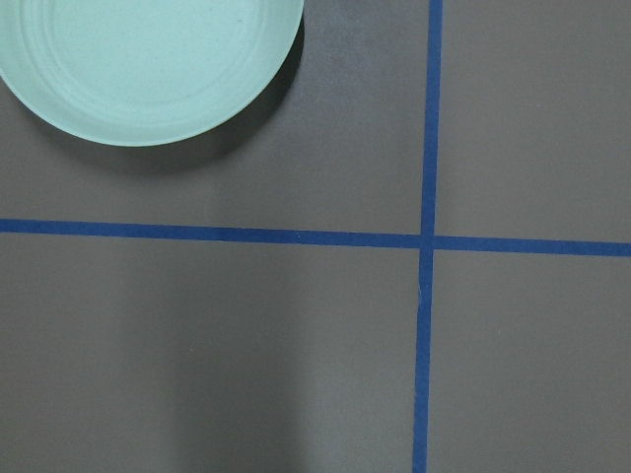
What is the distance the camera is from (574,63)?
33.0 cm

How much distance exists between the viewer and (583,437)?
326mm

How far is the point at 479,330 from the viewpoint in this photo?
1.073 feet

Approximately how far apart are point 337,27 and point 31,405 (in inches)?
13.90

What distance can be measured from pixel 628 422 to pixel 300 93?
33.6 cm

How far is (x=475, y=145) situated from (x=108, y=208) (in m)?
0.269

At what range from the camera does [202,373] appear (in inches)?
12.87

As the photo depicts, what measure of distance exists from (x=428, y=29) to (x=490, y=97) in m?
0.067

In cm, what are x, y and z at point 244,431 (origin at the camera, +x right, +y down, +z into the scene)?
(-5.1, 14.1, 32.6)

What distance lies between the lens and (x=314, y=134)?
1.082ft

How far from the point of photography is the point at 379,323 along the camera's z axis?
1.074 feet

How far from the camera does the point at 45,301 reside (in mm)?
328

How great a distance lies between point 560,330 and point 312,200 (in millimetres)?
202

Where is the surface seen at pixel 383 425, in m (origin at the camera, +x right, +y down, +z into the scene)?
(0.048, 0.137, 0.326)

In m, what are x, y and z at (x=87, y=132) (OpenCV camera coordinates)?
(-0.149, -0.067, 0.297)

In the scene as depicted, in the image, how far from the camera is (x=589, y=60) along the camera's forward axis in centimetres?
33.0

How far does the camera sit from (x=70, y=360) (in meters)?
0.327

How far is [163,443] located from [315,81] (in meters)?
0.284
